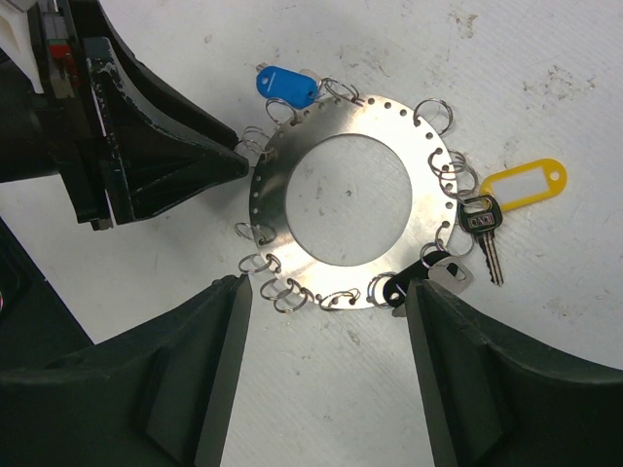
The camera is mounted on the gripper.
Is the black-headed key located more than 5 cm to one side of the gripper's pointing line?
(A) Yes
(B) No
A
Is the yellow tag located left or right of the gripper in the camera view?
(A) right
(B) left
A
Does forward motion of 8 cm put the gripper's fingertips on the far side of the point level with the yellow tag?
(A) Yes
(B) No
B
